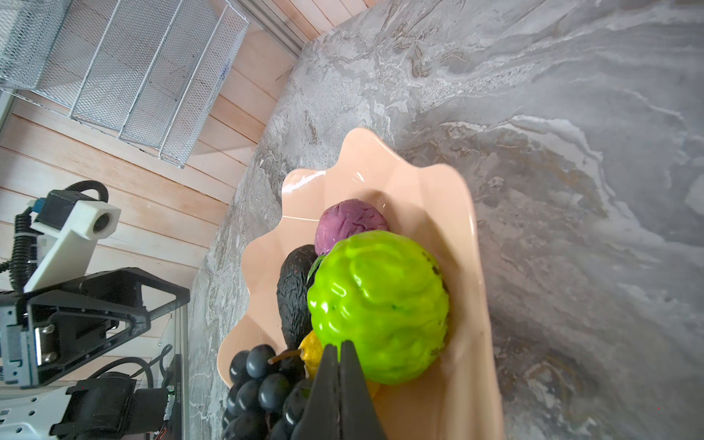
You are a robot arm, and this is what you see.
camera-to-pixel [81, 73] distance (centimeters) ... 48.3
camera-to-pixel [69, 221] distance (centimeters) ... 22.6
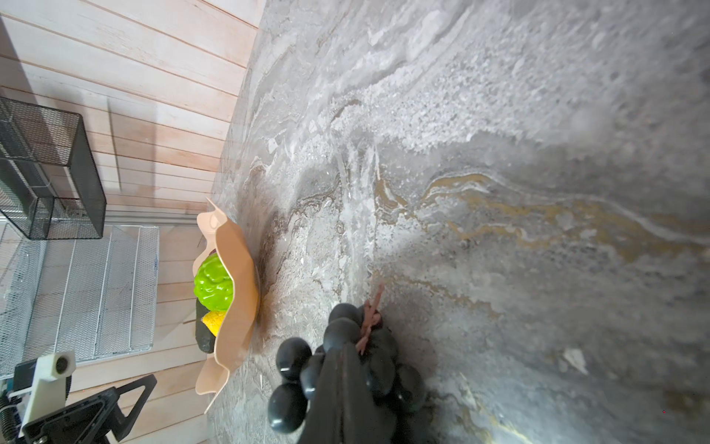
camera-to-pixel [510, 133] distance (centimeters) ... 9.9
camera-to-pixel [530, 411] distance (centimeters) ... 9.1
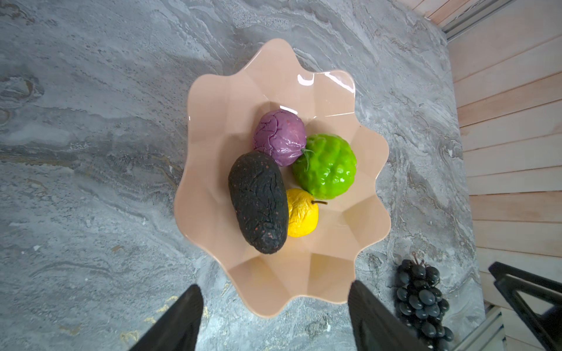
camera-to-pixel [345, 46] distance (centimeters) ... 34.3
camera-to-pixel [424, 85] distance (centimeters) ... 45.7
